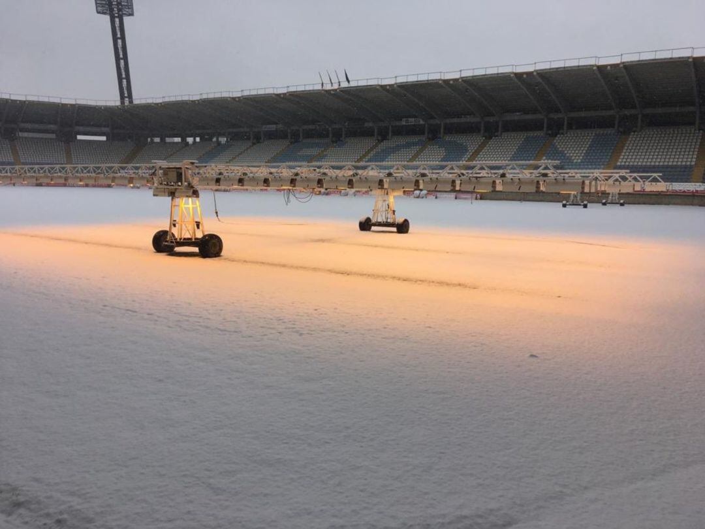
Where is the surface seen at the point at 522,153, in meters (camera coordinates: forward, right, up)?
(62.94, 18.88, 12.29)

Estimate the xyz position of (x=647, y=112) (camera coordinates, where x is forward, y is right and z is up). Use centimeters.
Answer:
(5950, 3101, 1600)

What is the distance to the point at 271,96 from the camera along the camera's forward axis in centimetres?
7225

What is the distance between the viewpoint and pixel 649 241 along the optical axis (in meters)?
21.7

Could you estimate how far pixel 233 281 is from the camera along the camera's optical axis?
40.9 feet

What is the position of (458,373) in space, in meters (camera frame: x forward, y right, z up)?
(6.32, 1.18, -1.21)

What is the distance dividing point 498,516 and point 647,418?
2.30 meters

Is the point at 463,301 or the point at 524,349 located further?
the point at 463,301

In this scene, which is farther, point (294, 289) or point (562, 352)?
point (294, 289)

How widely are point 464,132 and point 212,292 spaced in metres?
65.2

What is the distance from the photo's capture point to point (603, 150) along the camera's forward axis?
2331 inches

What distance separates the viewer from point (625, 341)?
7.82 meters

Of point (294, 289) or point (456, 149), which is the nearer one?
point (294, 289)

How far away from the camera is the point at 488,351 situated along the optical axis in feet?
23.6

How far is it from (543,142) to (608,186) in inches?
1904

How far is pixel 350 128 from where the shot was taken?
79250 mm

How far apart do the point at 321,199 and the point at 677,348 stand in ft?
184

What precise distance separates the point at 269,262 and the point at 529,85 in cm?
5134

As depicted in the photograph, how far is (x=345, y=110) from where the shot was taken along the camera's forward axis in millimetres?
74125

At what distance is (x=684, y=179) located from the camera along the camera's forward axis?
52.1 metres

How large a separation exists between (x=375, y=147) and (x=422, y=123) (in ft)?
22.5

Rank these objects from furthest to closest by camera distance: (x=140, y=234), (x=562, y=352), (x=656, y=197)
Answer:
1. (x=656, y=197)
2. (x=140, y=234)
3. (x=562, y=352)

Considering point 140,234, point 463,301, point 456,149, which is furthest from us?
point 456,149
